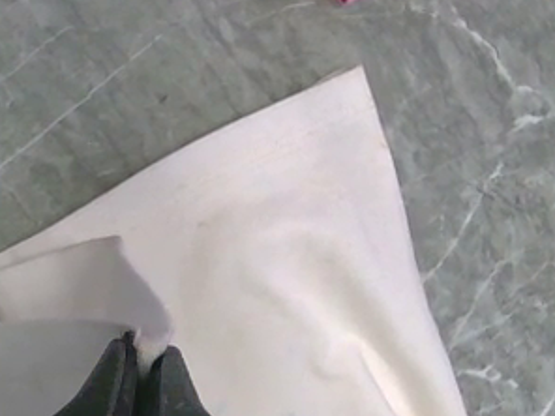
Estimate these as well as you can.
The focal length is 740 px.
Of the surface at (x=462, y=25) and the surface at (x=147, y=263), the lower depth value goes to the surface at (x=147, y=263).
The distance between the lens and the surface at (x=368, y=32) is 334 millimeters.
Between the surface at (x=12, y=77) and the surface at (x=340, y=74), the greater distance from the camera belongs to the surface at (x=340, y=74).
Looking through the camera, the surface at (x=340, y=193) is about 327 millimeters away.
The surface at (x=340, y=92) has a depth from the camera of 326 millimeters.
The vector from the surface at (x=340, y=74) to the surface at (x=462, y=25) has a length of 76 millimeters.
